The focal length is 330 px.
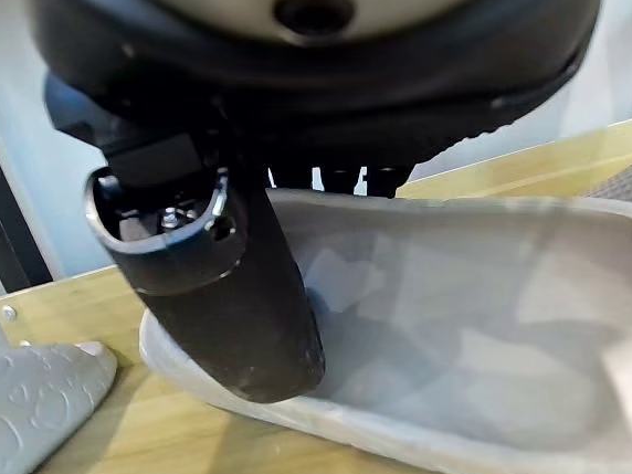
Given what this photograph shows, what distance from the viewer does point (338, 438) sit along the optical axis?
11.8cm

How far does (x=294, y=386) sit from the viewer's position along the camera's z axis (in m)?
0.093

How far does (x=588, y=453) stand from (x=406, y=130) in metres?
0.093

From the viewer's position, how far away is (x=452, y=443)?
0.092 meters

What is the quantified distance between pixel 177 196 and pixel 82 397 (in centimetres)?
22.1

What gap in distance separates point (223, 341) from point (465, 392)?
3.29 inches

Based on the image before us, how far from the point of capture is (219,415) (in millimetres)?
153

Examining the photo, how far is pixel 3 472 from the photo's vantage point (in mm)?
142

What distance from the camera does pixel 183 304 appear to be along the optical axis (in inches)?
2.53

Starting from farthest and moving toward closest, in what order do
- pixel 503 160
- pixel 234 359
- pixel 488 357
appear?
pixel 503 160, pixel 488 357, pixel 234 359

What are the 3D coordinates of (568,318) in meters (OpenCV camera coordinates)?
(0.078, 0.025, 0.104)

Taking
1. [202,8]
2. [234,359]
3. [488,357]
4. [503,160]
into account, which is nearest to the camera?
[202,8]

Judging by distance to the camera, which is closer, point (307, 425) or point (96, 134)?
point (96, 134)

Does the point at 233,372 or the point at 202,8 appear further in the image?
the point at 233,372

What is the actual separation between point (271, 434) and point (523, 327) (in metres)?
0.103

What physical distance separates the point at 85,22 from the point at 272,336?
65 millimetres

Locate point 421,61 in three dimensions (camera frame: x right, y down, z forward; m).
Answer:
(0.014, -0.024, 0.047)

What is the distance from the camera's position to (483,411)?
104mm

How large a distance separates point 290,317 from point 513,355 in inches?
3.03

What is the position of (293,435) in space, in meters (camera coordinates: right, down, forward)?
(-0.009, 0.078, 0.127)

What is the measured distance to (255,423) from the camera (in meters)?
0.139

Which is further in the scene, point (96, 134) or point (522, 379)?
point (522, 379)

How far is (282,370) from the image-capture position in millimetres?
86
